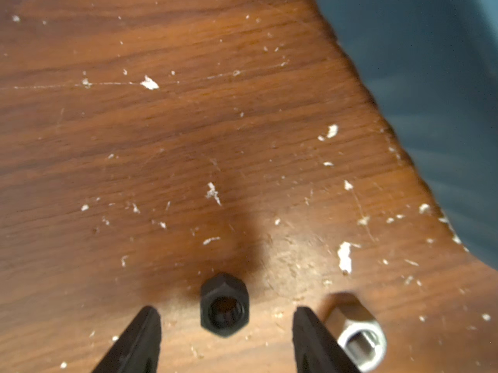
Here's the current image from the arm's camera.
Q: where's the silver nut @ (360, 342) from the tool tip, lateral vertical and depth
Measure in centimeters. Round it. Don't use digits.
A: Right six centimetres / down three centimetres / forward one centimetre
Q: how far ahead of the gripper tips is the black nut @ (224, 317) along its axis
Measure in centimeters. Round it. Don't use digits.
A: One centimetre
